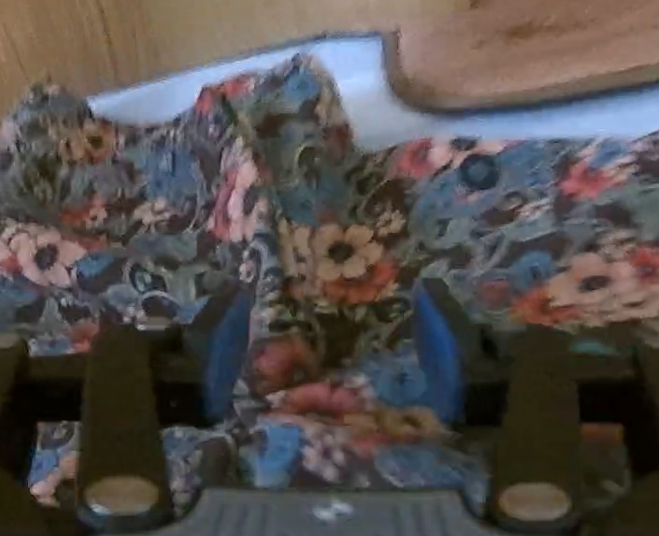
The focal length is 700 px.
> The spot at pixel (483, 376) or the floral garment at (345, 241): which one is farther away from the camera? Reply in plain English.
Checking the spot at pixel (483, 376) against the floral garment at (345, 241), the farther from the camera turns out to be the floral garment at (345, 241).
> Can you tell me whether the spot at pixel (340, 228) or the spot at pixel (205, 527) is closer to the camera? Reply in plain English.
Between the spot at pixel (340, 228) and the spot at pixel (205, 527), the lens is nearest to the spot at pixel (205, 527).
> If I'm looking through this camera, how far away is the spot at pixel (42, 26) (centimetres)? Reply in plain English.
The depth of the spot at pixel (42, 26) is 33.3 cm.
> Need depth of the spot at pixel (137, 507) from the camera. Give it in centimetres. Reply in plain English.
The z-distance from the camera to the spot at pixel (137, 507) is 6.1 cm.
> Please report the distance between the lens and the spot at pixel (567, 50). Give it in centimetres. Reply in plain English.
The distance from the camera to the spot at pixel (567, 50) comes out to 24.4 cm.
